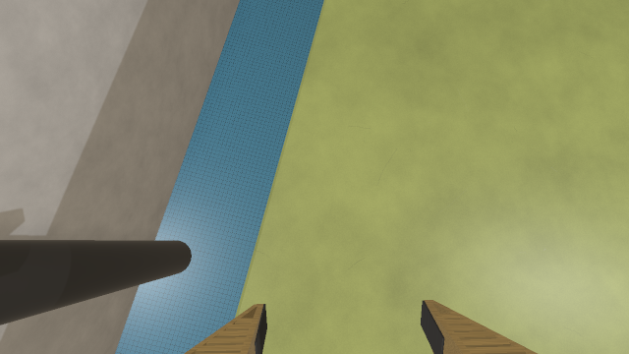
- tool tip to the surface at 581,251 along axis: 107 mm
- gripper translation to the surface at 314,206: left: 12 mm / up: 5 mm / forward: 109 mm
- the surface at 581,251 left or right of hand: right
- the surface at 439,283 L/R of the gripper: right
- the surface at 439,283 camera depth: 221 mm
